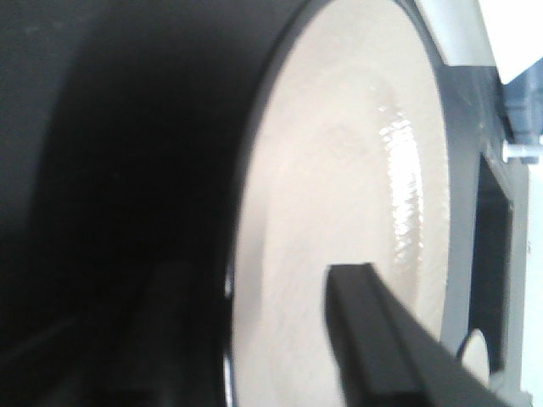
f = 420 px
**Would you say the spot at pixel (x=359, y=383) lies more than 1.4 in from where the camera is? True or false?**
True.

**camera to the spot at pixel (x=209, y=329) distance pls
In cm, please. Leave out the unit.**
9.1

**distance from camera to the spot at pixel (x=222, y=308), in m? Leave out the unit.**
0.092

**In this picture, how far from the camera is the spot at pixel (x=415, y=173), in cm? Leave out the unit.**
23.5

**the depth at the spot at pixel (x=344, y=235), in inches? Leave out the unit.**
7.8

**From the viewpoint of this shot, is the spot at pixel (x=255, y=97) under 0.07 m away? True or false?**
False.

